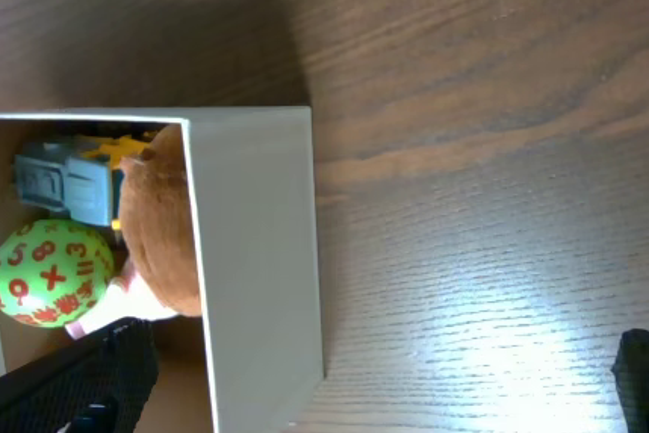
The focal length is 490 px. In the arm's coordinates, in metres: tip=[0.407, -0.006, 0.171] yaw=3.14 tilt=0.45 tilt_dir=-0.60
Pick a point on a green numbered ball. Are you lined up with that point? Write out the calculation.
Green numbered ball: pixel (50, 265)
Going straight down, the gripper lands at: (509, 191)
Offset right in the picture ≈ -0.257 m
Offset up in the picture ≈ -0.051 m
Picture right, in the arm's axes = (cos(yaw), sin(yaw)) = (cos(3.14), sin(3.14)) = (-1.000, 0.002)
Picture up, in the arm's axes = (-sin(yaw), cos(yaw)) = (-0.002, -1.000)
Move = offset right × picture right + offset up × picture up = -0.257 × (-1.000, 0.002) + (-0.051) × (-0.002, -1.000) = (0.257, 0.050) m
Target = tip + move = (0.407, -0.006) + (0.257, 0.050) = (0.664, 0.044) m
Distance to move = √(0.257² + 0.050²) = 0.262 m
Lined up (within 0.02 m)? 0.262 ≥ 0.02, so no
